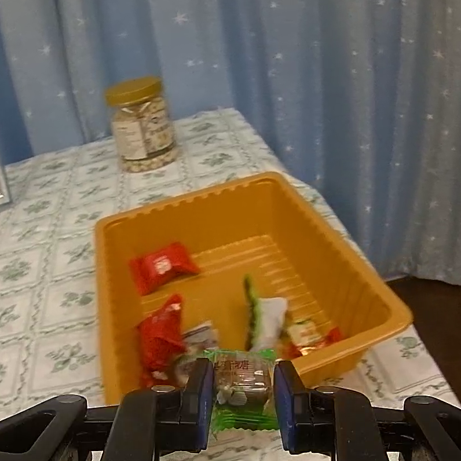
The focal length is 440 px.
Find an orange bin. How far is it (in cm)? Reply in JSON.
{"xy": [252, 225], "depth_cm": 49.5}
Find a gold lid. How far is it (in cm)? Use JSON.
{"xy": [139, 89], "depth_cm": 63.0}
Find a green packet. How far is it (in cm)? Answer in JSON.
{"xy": [242, 374], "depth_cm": 13.2}
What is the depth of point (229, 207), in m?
0.483
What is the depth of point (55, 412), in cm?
8.3
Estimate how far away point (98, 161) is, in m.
0.760
